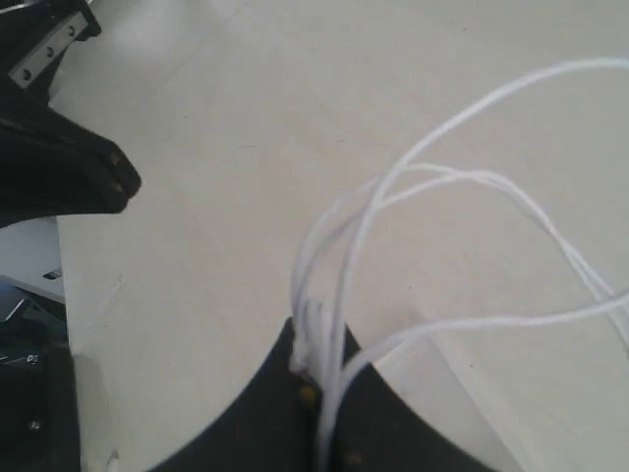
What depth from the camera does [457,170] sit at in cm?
35.3

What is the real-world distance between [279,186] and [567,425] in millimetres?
292

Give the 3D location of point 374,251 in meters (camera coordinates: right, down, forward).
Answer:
(0.045, 0.025, 0.355)

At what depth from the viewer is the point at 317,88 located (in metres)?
0.498

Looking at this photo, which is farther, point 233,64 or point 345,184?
point 233,64

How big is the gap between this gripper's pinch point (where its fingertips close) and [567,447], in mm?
186

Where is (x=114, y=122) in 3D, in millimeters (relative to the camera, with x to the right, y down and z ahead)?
(-294, -141, 723)

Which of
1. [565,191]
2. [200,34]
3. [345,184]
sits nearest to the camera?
[565,191]

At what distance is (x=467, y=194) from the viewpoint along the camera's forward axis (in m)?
0.339

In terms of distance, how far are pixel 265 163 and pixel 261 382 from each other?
405 mm

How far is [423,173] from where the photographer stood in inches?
14.51

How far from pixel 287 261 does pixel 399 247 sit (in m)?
0.098

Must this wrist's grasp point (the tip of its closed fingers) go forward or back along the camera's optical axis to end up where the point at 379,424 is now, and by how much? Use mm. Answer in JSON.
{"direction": "back", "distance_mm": 47}

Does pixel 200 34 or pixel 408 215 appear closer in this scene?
pixel 408 215

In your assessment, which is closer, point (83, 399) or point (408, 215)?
point (408, 215)

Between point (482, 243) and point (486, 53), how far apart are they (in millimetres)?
176

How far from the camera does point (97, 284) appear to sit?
526 mm

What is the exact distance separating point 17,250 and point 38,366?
884mm

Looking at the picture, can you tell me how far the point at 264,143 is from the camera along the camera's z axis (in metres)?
0.499

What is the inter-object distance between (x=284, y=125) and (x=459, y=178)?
0.691ft

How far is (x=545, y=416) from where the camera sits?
0.248 m

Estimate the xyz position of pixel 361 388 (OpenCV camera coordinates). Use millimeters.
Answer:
(8, 29, 83)

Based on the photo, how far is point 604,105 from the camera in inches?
12.54

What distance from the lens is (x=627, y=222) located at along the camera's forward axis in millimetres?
275

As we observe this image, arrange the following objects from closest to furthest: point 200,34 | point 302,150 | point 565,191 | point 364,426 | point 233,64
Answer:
point 364,426
point 565,191
point 302,150
point 233,64
point 200,34

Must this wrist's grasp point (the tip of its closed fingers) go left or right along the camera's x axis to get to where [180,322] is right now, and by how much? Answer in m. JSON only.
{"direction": "left", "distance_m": 0.118}

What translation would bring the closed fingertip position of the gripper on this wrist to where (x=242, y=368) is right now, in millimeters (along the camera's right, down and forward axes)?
(-55, 79, 246)
